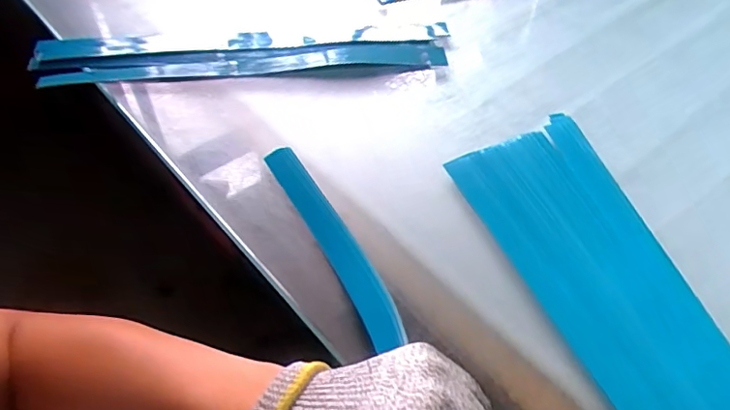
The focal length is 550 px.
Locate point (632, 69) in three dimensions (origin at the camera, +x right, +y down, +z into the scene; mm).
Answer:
(270, -137, 559)

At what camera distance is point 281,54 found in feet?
1.870

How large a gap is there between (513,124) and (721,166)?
17.9 centimetres

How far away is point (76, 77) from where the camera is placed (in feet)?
1.842

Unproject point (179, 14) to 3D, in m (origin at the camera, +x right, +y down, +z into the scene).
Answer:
(-0.244, -0.252, 0.729)

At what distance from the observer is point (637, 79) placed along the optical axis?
1.800 feet

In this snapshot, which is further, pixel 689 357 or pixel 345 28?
pixel 345 28

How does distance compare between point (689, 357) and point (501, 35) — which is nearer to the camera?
point (689, 357)

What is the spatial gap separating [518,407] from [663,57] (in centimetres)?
42.0

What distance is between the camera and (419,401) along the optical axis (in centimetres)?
22.1

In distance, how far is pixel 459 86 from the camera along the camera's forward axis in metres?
0.541

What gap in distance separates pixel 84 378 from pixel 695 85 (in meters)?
0.580

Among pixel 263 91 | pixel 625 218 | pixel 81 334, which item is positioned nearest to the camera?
pixel 81 334

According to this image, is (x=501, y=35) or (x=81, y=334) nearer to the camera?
(x=81, y=334)

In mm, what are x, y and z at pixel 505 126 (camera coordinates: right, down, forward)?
(130, -73, 509)

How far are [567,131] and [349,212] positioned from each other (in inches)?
8.18

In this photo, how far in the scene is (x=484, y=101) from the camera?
0.529 m

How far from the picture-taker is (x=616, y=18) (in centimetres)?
62.9

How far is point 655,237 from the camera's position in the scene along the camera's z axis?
426 millimetres

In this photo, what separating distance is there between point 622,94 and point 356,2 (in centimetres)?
39.2

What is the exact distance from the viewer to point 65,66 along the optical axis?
1.841 feet

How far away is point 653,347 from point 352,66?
0.365 m

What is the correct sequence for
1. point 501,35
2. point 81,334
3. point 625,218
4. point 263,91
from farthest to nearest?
1. point 501,35
2. point 263,91
3. point 625,218
4. point 81,334
